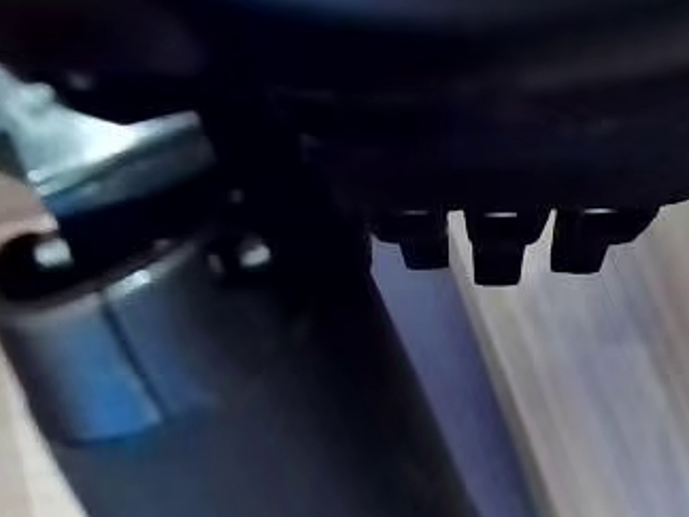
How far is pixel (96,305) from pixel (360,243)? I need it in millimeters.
That's roughly 25 millimeters.
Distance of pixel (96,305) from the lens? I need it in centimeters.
5.5 centimeters.
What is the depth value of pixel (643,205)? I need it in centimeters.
About 7.7 centimeters from the camera.
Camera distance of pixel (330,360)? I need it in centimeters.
Looks like 6.2 centimeters.
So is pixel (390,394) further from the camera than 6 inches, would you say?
nope
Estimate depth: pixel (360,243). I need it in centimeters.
Close to 6.6 centimeters.
